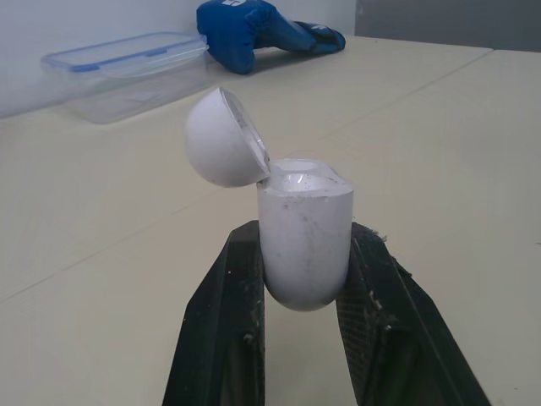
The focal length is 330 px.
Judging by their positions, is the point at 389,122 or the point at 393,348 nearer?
the point at 393,348

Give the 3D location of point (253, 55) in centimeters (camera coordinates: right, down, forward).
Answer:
(-3.3, -25.8, 58.0)

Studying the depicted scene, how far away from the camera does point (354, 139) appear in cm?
34.3

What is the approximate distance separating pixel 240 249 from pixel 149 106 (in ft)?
1.520

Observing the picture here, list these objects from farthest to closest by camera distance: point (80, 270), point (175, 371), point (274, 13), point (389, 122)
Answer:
point (274, 13) > point (389, 122) > point (80, 270) > point (175, 371)

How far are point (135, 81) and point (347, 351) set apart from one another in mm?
475

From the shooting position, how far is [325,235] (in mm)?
67

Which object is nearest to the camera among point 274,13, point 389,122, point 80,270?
point 80,270

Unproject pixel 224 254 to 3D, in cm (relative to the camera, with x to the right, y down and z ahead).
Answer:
(-1.0, 1.1, 7.3)

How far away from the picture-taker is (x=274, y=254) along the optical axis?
71mm

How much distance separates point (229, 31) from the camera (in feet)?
1.819

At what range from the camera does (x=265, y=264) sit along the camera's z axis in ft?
0.243

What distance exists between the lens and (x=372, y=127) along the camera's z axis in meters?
0.365

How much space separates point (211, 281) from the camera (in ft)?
0.217

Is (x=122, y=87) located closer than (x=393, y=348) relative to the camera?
No

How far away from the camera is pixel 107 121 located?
446mm

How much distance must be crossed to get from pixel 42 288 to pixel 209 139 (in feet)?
0.670

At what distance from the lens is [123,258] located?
0.225 meters

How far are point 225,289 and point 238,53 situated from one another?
22.77 inches

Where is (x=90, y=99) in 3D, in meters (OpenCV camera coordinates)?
(-0.244, -0.138, 0.440)

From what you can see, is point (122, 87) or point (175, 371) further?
point (122, 87)

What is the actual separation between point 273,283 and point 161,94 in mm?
479

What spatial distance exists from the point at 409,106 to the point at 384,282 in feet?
1.306
